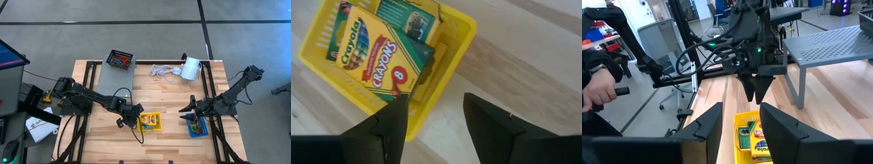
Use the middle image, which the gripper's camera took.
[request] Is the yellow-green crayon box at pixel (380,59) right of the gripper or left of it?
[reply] That's left.
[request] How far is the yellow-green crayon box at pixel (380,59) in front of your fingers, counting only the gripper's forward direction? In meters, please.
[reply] 0.068 m more.
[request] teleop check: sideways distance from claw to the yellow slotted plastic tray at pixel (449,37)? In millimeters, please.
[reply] Around 18 mm to the right.
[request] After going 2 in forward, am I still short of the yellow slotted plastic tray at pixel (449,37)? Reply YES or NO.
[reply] YES
